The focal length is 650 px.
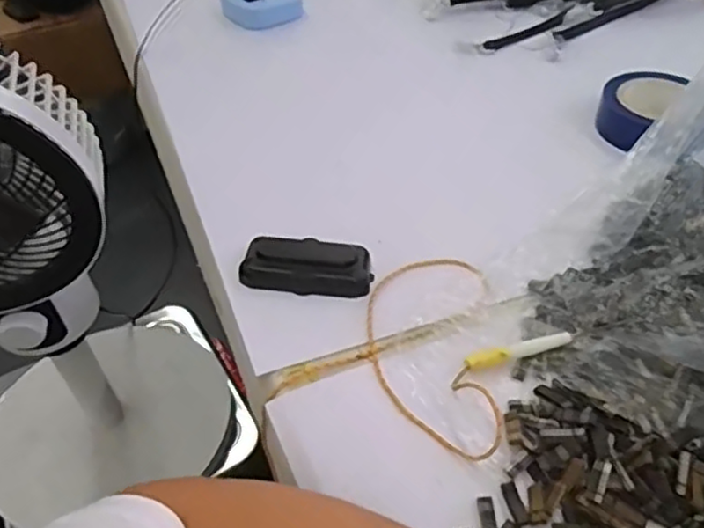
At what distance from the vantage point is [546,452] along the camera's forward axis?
1.375ft

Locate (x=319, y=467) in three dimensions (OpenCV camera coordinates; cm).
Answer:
(-2.1, 13.9, 44.0)

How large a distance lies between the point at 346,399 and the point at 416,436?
0.186 feet

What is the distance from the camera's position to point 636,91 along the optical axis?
2.336ft

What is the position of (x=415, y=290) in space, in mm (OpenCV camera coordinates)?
(55, 23, 549)

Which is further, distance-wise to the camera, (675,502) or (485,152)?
(485,152)

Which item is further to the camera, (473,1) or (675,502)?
(473,1)

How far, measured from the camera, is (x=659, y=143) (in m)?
0.523

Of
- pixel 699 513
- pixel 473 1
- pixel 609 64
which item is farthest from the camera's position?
pixel 473 1

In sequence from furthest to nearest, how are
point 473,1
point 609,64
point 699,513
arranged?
1. point 473,1
2. point 609,64
3. point 699,513

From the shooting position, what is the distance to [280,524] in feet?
1.171

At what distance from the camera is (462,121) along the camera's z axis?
0.870 m

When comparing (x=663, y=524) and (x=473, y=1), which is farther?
(x=473, y=1)

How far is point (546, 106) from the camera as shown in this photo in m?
0.840

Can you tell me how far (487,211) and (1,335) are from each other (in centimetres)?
59.3

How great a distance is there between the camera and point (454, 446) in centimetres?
43.5

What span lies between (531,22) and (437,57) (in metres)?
0.155

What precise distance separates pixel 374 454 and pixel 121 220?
5.950 ft

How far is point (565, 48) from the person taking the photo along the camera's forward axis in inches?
33.62

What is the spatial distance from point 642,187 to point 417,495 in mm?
317

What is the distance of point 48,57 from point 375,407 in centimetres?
150.6

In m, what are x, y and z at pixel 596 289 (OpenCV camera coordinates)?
(0.196, 0.020, 0.514)

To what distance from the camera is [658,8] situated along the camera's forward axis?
0.893 meters
